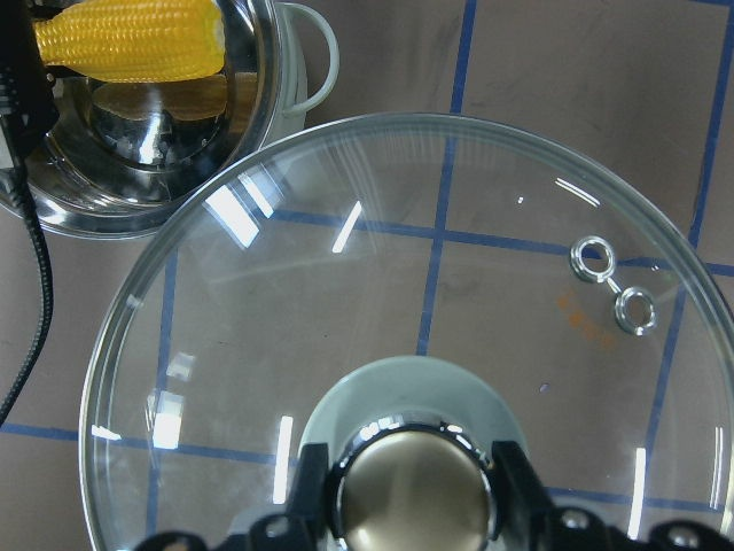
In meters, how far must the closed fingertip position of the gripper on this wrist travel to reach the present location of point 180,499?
0.12

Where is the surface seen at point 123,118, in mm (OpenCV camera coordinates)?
(-205, -125, 433)

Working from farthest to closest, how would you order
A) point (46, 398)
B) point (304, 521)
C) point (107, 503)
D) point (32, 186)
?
point (46, 398), point (32, 186), point (107, 503), point (304, 521)

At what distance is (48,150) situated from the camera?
411 millimetres

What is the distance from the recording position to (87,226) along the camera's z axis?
0.36m

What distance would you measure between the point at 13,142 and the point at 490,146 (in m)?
0.26

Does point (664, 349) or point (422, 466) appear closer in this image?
point (422, 466)

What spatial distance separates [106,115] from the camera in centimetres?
43.2

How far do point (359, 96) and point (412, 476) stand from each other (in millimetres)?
399

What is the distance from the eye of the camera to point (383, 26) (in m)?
0.47

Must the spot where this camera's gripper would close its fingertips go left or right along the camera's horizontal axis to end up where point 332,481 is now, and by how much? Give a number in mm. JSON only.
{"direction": "left", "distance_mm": 22}

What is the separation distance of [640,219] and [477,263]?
289 millimetres

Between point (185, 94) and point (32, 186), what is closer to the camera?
point (32, 186)

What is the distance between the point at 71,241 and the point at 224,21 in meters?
0.25

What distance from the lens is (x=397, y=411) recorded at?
0.487 ft

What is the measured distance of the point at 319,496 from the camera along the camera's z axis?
4.90 inches

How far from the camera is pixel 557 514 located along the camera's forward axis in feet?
0.37

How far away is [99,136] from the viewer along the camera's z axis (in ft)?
1.42

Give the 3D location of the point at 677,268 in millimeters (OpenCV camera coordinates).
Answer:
(114, -1, 199)

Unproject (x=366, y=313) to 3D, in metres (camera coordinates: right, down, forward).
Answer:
(-0.007, 0.038, 0.475)

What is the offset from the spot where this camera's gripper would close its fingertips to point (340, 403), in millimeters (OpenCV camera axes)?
(-21, -20, 2)

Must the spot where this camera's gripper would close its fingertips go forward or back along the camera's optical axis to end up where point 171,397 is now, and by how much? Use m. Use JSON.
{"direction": "forward", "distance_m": 0.066}

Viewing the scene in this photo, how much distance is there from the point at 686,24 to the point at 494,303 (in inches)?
11.76

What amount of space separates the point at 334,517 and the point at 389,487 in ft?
0.05

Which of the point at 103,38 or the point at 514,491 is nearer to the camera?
the point at 514,491

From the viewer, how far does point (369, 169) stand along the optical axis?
22.3 centimetres

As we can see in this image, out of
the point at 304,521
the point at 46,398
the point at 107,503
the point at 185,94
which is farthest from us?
the point at 46,398
